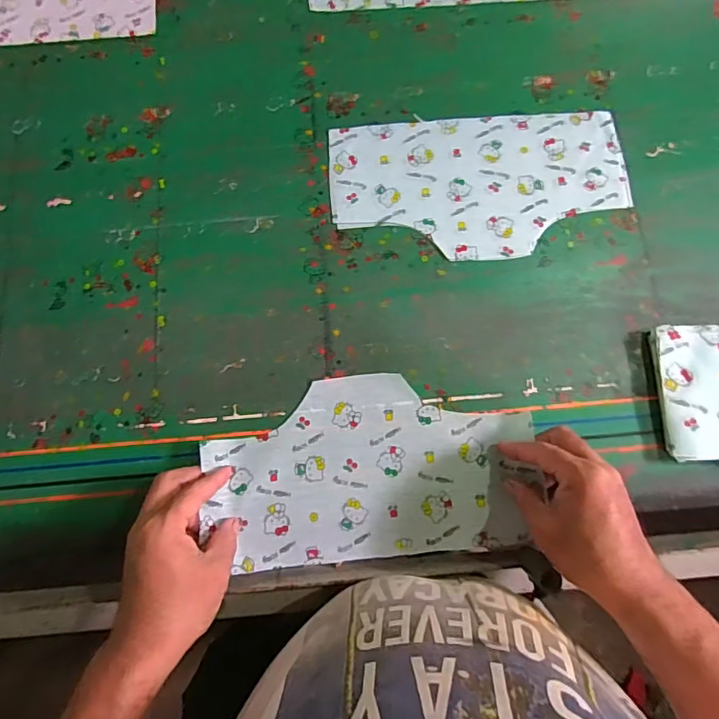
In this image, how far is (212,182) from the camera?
54.2 centimetres

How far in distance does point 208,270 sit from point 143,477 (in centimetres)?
22.1

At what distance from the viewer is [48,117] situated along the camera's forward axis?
55.0 cm

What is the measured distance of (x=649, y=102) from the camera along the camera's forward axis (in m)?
0.580

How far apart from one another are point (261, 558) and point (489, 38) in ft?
2.109

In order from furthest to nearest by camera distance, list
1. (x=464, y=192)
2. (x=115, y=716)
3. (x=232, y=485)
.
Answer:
(x=464, y=192)
(x=232, y=485)
(x=115, y=716)

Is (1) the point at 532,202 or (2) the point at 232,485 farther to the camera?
(1) the point at 532,202

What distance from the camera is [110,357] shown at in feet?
1.676

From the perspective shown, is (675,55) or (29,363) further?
(675,55)

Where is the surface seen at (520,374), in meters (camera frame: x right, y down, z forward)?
(0.163, 0.012, 0.523)

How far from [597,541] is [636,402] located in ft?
0.589

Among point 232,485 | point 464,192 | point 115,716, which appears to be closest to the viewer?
point 115,716

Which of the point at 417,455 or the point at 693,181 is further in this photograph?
the point at 693,181

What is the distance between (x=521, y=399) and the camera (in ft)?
1.699

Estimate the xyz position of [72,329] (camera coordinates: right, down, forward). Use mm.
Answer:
(-309, -33, 513)

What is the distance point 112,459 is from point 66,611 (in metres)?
0.141

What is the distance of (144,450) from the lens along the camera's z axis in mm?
500

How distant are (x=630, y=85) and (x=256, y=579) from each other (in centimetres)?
68.6

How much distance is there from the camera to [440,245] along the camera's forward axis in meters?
0.534

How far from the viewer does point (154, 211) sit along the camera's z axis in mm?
531

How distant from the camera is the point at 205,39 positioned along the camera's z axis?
1.864 feet

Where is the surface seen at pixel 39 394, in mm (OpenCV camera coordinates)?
(-336, 35, 506)

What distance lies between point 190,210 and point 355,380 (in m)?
0.267
